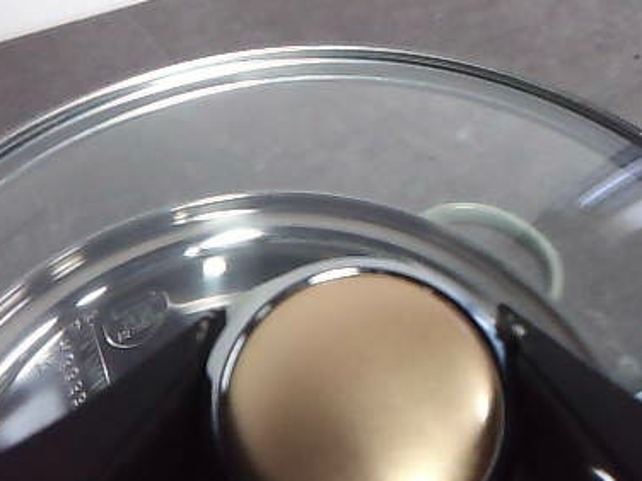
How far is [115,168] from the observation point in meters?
0.189

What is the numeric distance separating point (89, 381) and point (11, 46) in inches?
20.77

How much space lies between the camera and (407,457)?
0.095 meters

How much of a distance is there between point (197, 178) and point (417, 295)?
0.101 meters

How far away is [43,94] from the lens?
581 mm

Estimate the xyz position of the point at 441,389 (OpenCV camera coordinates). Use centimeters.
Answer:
(1.5, 1.9, 9.9)

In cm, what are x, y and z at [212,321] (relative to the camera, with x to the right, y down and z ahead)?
(-1.7, 1.3, 12.4)

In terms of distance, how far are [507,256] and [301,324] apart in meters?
0.185

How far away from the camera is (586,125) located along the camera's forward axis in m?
0.188

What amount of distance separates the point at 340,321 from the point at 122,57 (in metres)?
0.558

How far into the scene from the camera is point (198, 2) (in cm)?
67.0

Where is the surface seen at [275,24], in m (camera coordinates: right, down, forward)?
(-0.039, -0.184, 0.648)

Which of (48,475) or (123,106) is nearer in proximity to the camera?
(48,475)

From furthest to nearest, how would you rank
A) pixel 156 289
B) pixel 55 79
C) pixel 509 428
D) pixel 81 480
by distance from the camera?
pixel 55 79
pixel 156 289
pixel 509 428
pixel 81 480

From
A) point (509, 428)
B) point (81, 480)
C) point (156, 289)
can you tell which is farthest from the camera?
point (156, 289)

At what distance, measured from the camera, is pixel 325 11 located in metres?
0.664

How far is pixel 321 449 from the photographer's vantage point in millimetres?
96

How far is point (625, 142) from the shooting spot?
0.604 feet

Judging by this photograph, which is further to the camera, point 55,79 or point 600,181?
point 55,79

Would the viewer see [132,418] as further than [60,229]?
No

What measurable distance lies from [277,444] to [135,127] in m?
0.116

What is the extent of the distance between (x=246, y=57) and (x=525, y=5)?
54.6 centimetres

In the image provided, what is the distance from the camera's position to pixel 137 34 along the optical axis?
2.085 ft
